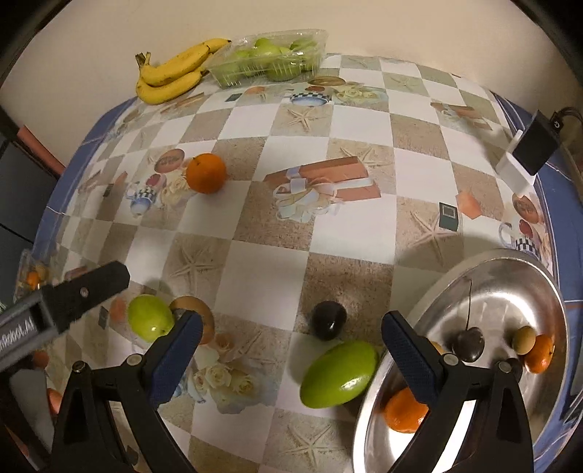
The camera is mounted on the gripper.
- Which is the more distant of the cherry and the loose orange?
- the loose orange
- Tell me the distance from the viewpoint to the dark plum.
- about 13 cm
- The cherry at pixel (468,344) from the loose orange at pixel (205,173), distance?
- about 25 cm
- Quick check: the dark plum wider than 5 cm?
- no
